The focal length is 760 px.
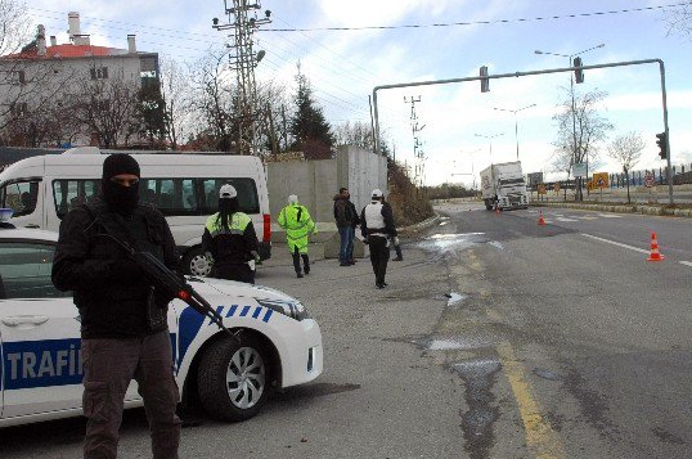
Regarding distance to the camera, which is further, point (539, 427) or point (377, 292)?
point (377, 292)

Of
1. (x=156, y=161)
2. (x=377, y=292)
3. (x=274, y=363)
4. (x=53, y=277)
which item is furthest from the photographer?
(x=156, y=161)

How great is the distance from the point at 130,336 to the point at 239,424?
200 centimetres

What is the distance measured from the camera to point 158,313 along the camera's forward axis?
12.1ft

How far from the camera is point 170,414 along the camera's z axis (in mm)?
3798

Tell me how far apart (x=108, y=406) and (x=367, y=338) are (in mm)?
5088

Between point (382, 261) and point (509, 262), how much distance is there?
4218 mm

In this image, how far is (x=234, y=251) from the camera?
26.5ft

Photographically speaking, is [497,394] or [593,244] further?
[593,244]

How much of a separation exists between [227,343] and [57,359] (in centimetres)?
109

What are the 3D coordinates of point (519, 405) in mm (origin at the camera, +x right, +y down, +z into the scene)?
(1252, 1275, 5424)

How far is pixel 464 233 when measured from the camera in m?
28.6

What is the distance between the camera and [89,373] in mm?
3509

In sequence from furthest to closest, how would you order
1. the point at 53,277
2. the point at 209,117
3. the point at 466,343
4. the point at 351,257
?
the point at 209,117
the point at 351,257
the point at 466,343
the point at 53,277

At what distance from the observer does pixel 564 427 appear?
4.89m

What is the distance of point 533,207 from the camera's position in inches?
2492

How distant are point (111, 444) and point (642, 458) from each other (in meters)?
2.90

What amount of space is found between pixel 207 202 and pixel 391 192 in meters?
24.6

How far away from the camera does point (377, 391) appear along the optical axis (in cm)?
607

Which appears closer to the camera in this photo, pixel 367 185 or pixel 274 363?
pixel 274 363

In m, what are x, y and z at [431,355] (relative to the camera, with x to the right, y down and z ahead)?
(0.83, 1.23, 7.32)

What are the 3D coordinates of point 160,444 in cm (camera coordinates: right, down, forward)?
(-93, 107, 380)

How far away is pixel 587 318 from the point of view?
8858 millimetres
